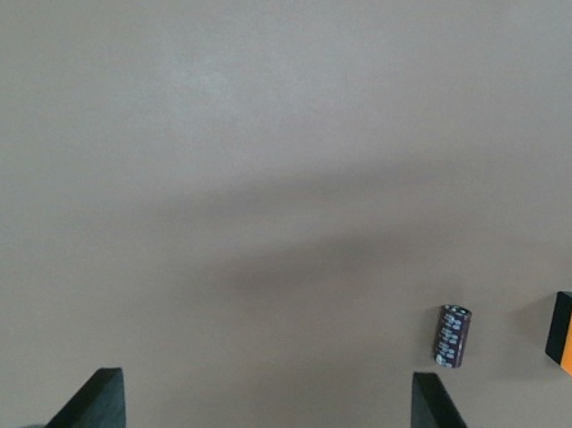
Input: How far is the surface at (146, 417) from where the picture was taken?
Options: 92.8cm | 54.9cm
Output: 54.9cm
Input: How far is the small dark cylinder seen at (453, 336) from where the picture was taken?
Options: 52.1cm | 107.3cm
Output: 52.1cm
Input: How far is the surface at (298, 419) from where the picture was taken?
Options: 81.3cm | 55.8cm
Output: 55.8cm
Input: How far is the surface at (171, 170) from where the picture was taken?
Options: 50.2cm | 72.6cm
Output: 50.2cm
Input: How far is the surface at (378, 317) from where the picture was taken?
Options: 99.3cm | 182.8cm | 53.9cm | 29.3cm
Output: 53.9cm
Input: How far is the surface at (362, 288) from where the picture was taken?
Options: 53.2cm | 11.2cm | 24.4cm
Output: 53.2cm
